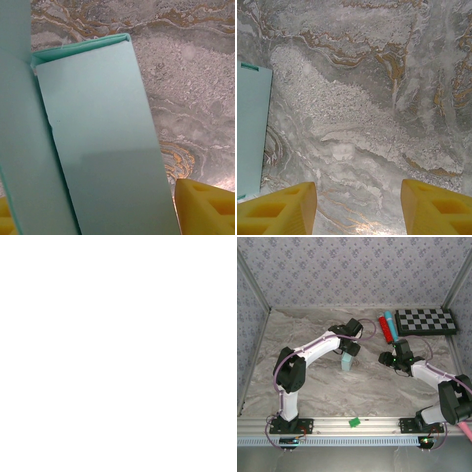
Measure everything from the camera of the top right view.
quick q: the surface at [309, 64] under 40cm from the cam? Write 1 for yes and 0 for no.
1

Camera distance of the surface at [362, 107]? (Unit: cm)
It's about 16.2cm away.

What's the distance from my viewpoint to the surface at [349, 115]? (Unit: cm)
It's 16.8cm away.

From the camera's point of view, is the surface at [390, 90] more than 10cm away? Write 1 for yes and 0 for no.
1

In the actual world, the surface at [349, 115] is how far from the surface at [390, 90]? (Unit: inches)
Roughly 1.7in.

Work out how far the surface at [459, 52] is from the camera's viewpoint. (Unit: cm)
That's 12.4cm.

